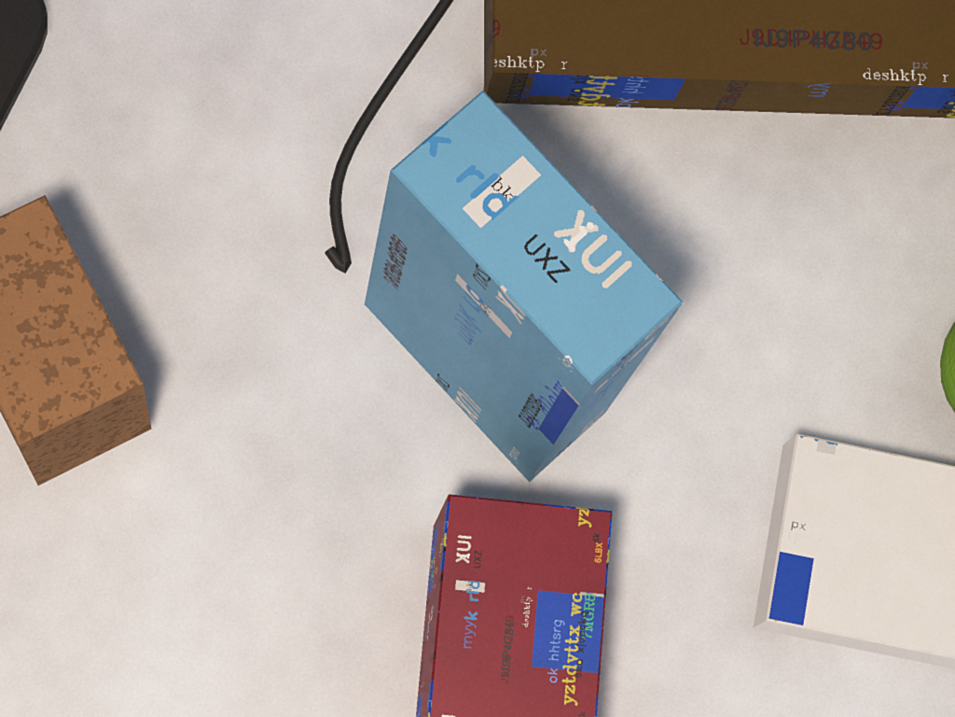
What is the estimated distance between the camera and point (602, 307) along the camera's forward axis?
2.606 ft

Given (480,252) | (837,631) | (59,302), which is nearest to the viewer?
(480,252)

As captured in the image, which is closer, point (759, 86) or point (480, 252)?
point (480, 252)

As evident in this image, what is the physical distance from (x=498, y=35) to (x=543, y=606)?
0.225 metres

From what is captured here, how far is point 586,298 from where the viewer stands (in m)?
0.795

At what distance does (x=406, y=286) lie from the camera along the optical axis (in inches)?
35.21

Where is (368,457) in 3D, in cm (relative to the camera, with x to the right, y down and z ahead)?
(-4.1, 3.8, 95.9)

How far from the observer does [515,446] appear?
93.8 cm

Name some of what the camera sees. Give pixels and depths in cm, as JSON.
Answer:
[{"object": "box", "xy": [60, 351], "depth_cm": 87.2}]

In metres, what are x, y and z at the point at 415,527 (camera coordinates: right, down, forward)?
(-0.023, 0.064, 0.955)

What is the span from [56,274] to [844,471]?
302 mm

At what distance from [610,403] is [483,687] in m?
0.131

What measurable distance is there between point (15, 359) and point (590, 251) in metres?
0.211

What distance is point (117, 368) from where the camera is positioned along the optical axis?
2.864 feet

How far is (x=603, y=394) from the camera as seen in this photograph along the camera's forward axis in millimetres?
871

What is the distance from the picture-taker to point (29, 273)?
87.7cm

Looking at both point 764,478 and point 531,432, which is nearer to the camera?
point 531,432

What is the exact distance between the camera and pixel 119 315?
3.159 feet
